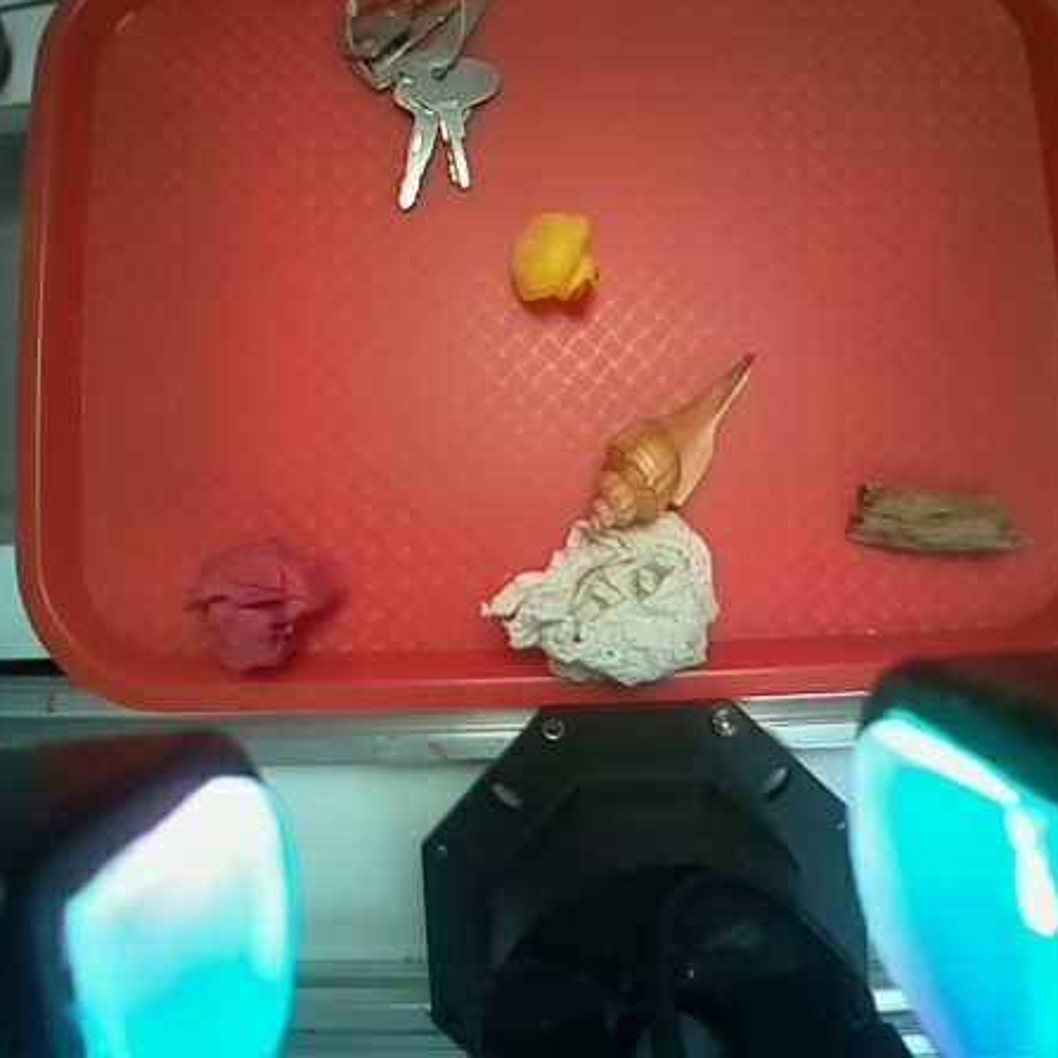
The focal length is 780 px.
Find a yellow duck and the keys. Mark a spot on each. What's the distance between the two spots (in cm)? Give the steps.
Yellow duck: pixel (552, 256), depth ~ 26.8 cm
Keys: pixel (427, 86), depth ~ 28.6 cm
Difference across the image ~ 8.6 cm
Depth difference = 28.6 - 26.8 = 1.8 cm
Straight-line distance = sqrt(difference across the image**2 + depth difference**2) = sqrt(8.6**2 + 1.8**2) = 8.8 cm
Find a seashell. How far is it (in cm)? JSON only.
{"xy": [668, 457], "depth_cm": 26.5}
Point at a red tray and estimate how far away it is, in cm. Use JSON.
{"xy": [74, 396], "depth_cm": 27.6}
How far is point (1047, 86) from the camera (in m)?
0.292
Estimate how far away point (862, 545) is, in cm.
28.3
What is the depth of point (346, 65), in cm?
29.0
